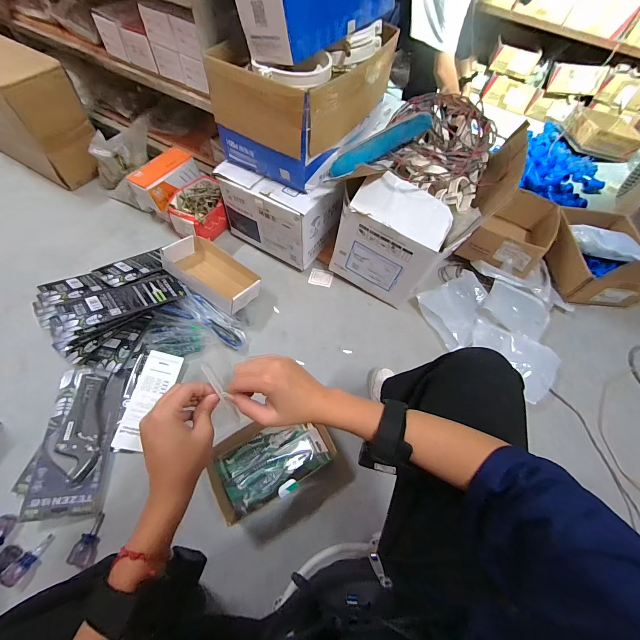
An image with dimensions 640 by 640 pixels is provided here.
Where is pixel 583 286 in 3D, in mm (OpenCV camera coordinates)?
(758, -97, 898)

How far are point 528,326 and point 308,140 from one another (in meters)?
0.75

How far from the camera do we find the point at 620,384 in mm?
830

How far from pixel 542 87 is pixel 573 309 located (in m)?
1.15

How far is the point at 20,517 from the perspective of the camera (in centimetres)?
57.9

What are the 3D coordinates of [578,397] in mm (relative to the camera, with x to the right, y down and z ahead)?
(668, 199, 807)

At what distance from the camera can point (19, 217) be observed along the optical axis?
994 mm

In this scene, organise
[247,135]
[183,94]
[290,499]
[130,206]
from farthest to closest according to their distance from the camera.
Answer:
[130,206]
[183,94]
[247,135]
[290,499]

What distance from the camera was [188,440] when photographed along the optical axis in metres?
0.29

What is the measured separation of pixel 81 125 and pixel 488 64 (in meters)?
1.72

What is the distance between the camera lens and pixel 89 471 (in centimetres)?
63.5

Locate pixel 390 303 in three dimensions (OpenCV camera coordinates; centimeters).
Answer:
(20.5, -4.9, 91.6)

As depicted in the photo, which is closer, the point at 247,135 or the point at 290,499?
the point at 290,499

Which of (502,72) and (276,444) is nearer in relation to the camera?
(276,444)

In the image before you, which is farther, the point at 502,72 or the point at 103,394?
the point at 502,72

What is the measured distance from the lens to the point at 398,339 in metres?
0.87

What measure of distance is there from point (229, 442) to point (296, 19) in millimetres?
875

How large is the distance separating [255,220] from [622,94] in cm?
161.0

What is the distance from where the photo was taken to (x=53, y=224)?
3.317 feet

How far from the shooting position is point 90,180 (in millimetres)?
1130

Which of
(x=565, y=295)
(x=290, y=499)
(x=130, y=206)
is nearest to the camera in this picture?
(x=290, y=499)

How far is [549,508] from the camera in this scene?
241 mm

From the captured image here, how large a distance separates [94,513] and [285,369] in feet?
1.94
